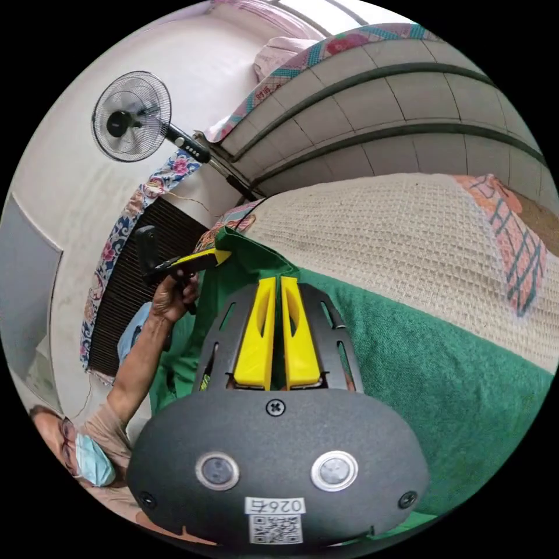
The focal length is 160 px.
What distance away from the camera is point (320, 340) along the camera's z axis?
7.3 cm

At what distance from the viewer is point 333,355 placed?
2.62 inches

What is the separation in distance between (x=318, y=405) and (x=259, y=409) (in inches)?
0.77

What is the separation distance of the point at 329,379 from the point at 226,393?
0.131 ft

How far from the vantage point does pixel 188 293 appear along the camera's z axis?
9.79 inches

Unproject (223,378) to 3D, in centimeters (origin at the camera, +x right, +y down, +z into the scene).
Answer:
(-2.4, 3.9, 5.8)

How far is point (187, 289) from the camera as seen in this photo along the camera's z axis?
0.247 meters

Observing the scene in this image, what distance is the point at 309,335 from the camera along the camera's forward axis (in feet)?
0.254

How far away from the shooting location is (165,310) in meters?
0.248

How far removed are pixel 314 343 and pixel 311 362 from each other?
10 millimetres

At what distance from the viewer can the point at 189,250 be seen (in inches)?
47.67

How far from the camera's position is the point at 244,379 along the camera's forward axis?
0.059 m

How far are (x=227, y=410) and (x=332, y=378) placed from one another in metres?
0.041

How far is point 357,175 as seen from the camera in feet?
2.894

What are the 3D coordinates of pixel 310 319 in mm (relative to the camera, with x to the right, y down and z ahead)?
(15, 19, 84)

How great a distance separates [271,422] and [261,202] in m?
0.727

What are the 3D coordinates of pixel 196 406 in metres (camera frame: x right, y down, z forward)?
(-0.029, 0.042, 0.042)
